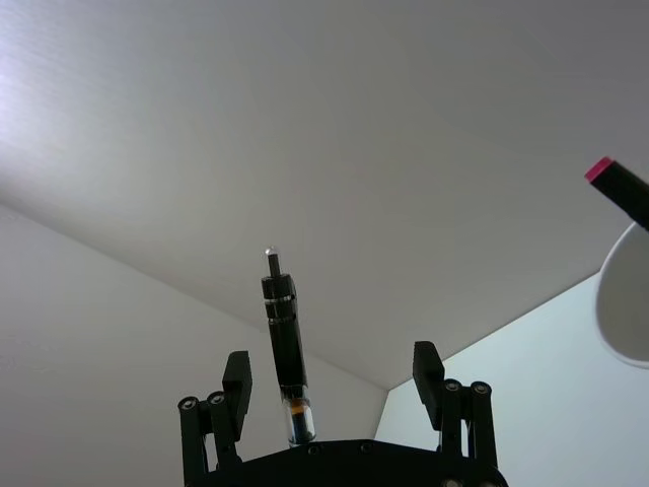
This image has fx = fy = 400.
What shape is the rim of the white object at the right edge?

Round

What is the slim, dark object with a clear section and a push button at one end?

A pen

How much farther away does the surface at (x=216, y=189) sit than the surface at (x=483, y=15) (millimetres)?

275 mm

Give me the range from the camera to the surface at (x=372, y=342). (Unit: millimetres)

725 mm

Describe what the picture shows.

A black gripper with open fingers is in front of a dark pen on a plain pale surface, with part of a white cup and a black stick with a pinkish-red end at the right.

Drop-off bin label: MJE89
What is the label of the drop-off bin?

The drop-off bin label is MJE89.

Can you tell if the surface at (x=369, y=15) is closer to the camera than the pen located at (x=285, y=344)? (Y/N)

N

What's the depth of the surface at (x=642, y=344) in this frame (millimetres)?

184 mm

